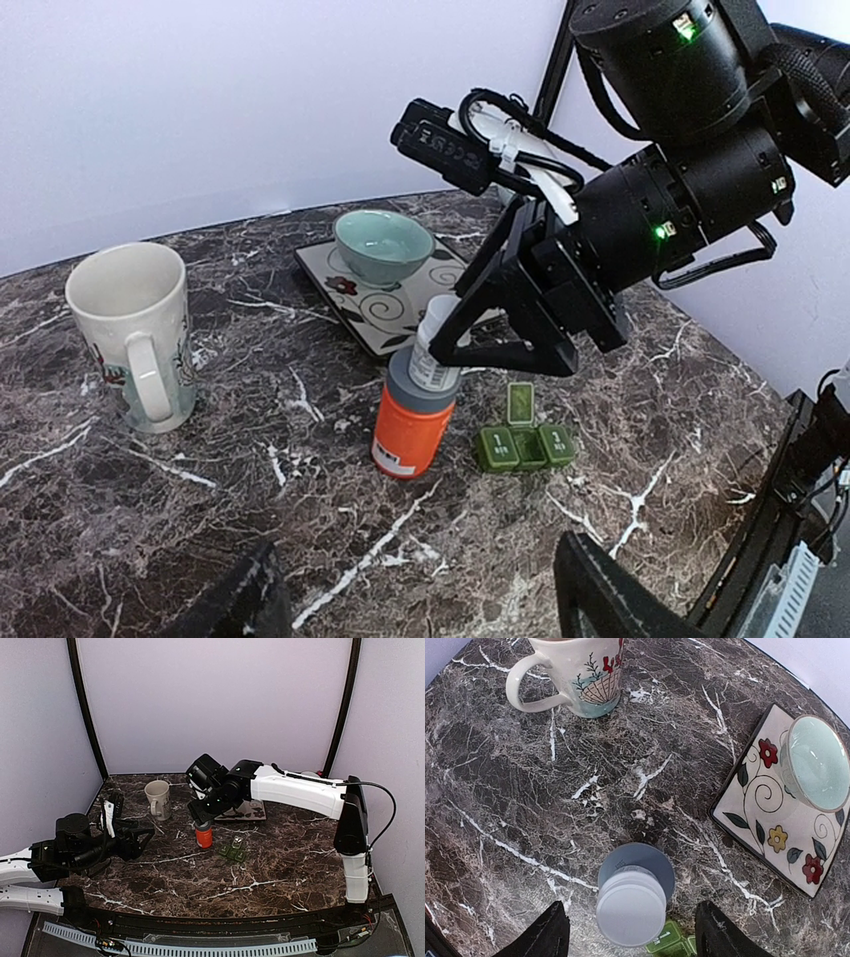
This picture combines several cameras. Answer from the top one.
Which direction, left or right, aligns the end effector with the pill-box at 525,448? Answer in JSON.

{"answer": "right"}

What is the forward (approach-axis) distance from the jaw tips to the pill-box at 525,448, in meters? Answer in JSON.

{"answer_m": 0.25}

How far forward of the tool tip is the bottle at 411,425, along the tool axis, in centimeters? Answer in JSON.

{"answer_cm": 19}

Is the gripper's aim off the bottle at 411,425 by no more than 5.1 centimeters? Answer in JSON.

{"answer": false}

